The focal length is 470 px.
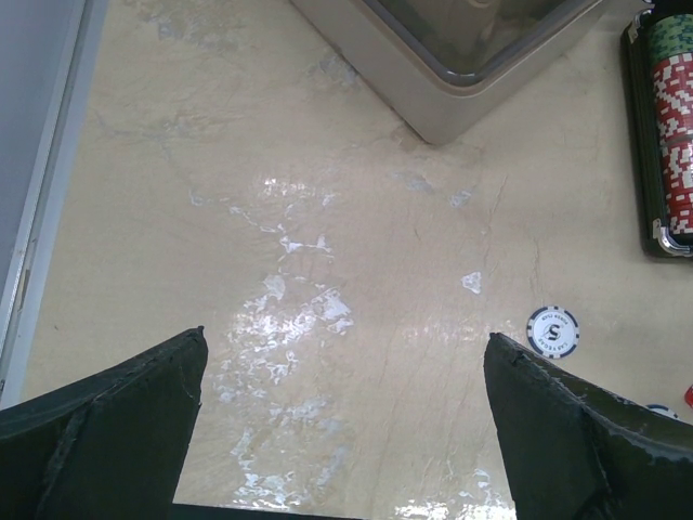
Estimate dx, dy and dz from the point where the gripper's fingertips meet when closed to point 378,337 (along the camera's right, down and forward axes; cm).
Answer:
(2.5, 3.4, 20.8)

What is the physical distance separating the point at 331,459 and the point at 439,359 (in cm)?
10.8

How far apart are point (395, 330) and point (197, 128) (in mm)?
236

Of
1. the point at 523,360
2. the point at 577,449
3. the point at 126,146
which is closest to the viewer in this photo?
the point at 577,449

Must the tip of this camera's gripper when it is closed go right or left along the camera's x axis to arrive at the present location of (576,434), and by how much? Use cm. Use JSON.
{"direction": "right", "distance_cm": 4.1}

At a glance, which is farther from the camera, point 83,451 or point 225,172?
point 225,172

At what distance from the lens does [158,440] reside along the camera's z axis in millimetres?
113

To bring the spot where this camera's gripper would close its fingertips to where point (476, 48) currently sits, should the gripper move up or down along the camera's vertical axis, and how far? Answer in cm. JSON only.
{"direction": "up", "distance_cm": 14.8}

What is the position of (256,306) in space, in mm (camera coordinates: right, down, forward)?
(-70, 36, 366)

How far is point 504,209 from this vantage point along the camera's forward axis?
0.373 meters

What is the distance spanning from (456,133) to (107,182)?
288 mm

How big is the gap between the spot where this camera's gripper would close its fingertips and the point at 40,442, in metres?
0.089

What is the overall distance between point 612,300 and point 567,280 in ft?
0.124

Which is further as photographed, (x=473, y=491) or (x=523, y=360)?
(x=473, y=491)

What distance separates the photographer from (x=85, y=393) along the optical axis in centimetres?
9.3

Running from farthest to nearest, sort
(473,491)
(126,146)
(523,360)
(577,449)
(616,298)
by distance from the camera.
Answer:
(126,146) > (616,298) > (473,491) > (523,360) > (577,449)

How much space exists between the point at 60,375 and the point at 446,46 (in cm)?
35.9

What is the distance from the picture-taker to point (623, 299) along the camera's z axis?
1.159ft

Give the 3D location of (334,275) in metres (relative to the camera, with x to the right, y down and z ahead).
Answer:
(-0.009, 0.012, 0.368)

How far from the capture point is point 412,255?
36.9 cm

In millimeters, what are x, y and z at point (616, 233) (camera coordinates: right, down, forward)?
(220, -22, 364)

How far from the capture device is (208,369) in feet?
1.171

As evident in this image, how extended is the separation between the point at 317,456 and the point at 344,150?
9.51 inches

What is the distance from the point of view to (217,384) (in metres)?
0.355

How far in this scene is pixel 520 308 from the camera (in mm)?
356

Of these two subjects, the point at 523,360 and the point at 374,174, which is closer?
the point at 523,360

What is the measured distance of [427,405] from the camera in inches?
13.55
